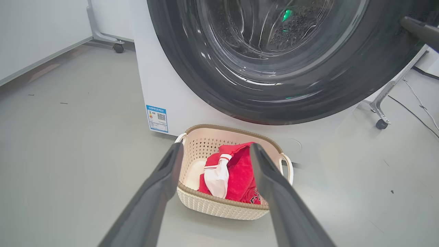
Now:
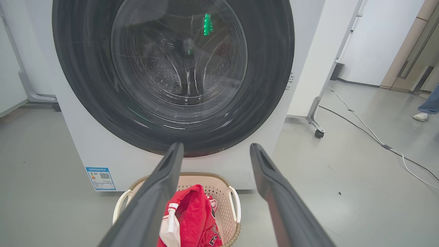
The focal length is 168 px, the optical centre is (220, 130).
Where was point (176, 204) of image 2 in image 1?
[229, 156]
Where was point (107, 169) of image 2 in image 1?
[164, 111]
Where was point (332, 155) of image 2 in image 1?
[391, 151]
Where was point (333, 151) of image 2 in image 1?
[394, 147]
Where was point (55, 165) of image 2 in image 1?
[116, 100]
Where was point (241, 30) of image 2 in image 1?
out of view
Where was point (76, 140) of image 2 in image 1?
[142, 77]
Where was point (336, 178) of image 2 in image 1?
[391, 175]
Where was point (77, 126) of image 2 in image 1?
[145, 62]
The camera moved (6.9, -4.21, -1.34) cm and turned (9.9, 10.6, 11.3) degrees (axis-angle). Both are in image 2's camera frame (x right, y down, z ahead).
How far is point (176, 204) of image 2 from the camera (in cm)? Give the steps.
In image 1: (229, 156)
Lens distortion: small
Corrected for the turn = (229, 156) rotated by (-9.9, -10.6, -11.3) degrees = (206, 188)
Disparity in x = 206 − 176 = 30 px
Pixels from centre = 206 − 220 = -14 px
Depth = (focal length × move right − pixels from centre × move ahead) ÷ disparity = (168 × 6.9 − (-14) × (-1.34)) ÷ 30 = (1159.2 − 18.76) ÷ 30 = 1140.44 ÷ 30 = 38.0 cm
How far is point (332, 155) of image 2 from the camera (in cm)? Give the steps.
In image 1: (391, 151)
Lens distortion: too large to triangulate
Estimated depth ≈ 88.7 cm
